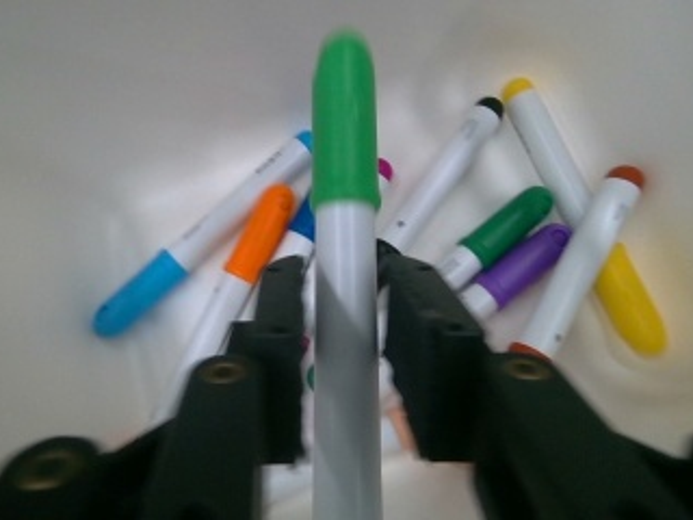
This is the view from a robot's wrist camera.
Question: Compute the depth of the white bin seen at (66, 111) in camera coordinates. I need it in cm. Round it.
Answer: around 17 centimetres

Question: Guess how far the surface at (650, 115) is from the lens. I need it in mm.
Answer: around 189 millimetres

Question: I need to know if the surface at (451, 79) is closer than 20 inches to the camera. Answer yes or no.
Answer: yes

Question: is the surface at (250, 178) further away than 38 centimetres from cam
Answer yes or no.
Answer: no

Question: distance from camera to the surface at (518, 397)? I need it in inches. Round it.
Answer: around 3 inches

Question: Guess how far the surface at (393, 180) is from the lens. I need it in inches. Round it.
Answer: around 9 inches

